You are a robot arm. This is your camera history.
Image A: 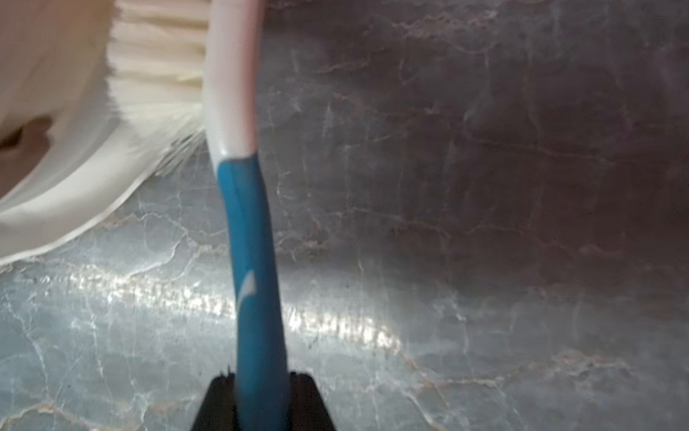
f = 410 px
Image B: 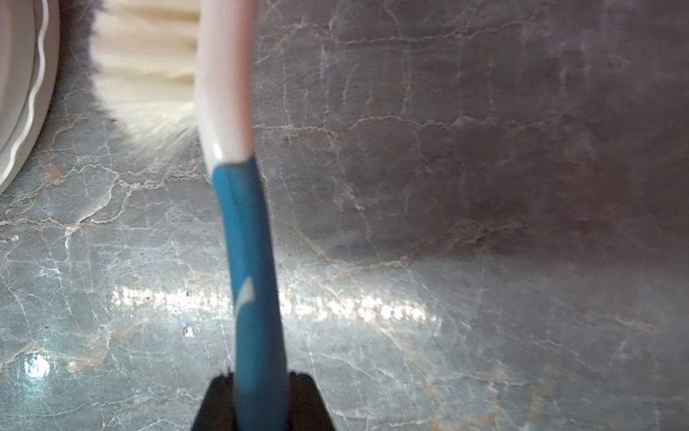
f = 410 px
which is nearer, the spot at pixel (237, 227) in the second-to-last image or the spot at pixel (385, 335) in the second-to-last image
the spot at pixel (237, 227) in the second-to-last image

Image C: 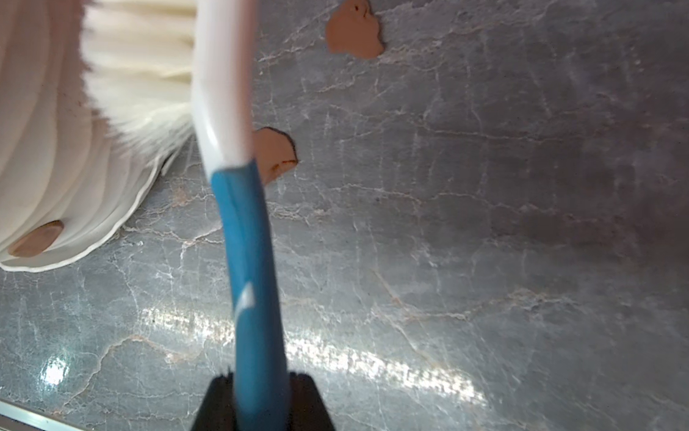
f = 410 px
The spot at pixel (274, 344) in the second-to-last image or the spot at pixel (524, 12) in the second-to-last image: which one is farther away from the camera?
the spot at pixel (524, 12) in the second-to-last image

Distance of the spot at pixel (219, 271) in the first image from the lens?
0.164 metres

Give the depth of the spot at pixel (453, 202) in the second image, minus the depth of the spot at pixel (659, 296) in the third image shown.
-0.045 metres

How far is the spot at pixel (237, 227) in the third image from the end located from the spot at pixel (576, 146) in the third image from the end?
0.139 metres

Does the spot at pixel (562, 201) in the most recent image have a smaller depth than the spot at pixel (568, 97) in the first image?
no

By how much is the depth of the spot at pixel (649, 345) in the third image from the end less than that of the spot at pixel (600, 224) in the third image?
0.039 metres

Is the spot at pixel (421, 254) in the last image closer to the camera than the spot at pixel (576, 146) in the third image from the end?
no

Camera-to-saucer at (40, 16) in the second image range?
0.151 metres

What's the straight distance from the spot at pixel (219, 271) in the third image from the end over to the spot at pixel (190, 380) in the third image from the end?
0.047 metres

